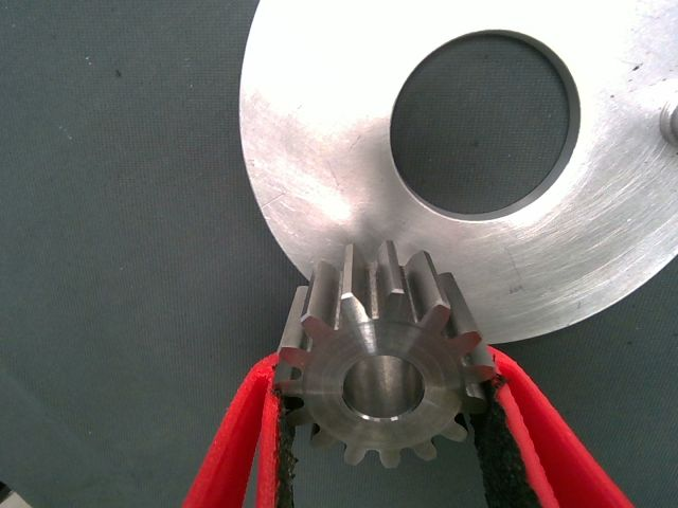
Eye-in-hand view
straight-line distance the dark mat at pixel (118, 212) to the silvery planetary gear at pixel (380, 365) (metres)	0.11
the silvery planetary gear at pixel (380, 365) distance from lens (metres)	0.08
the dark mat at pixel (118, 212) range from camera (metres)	0.14
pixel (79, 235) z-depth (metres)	0.14
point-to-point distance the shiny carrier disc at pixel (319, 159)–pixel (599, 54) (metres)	0.08
